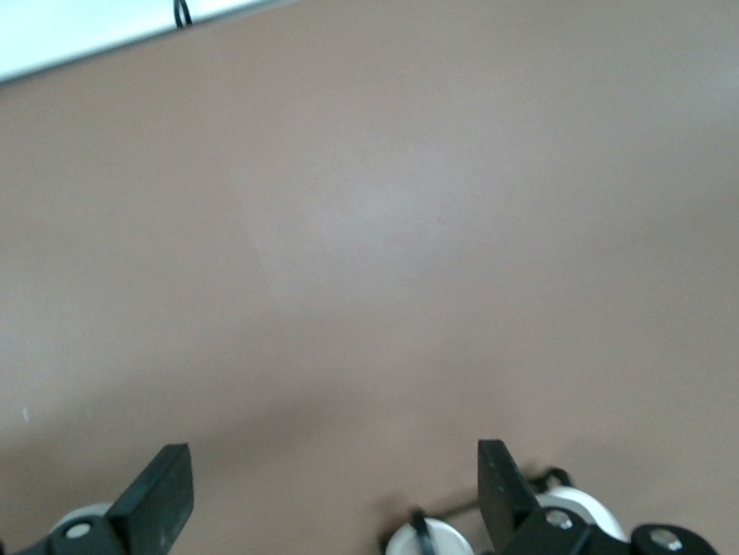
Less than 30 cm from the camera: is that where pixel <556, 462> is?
No.
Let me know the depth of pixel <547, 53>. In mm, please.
Maybe 600 mm.
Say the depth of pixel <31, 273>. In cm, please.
Approximately 56.2 cm.
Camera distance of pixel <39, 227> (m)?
I'd estimate 0.561 m.
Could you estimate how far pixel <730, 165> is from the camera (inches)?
I'd estimate 24.6 in.
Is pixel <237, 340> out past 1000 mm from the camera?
No.
